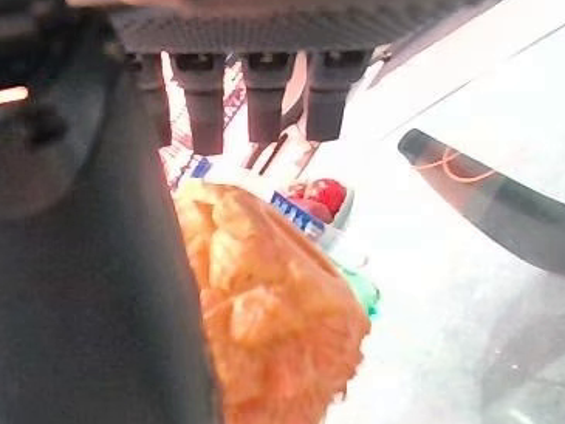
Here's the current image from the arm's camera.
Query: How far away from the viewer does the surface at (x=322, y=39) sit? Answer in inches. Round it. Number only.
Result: 3
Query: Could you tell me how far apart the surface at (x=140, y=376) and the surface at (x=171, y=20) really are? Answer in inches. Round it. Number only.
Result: 2
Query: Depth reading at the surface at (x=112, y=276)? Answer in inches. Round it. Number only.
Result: 2
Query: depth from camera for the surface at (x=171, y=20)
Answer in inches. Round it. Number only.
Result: 2
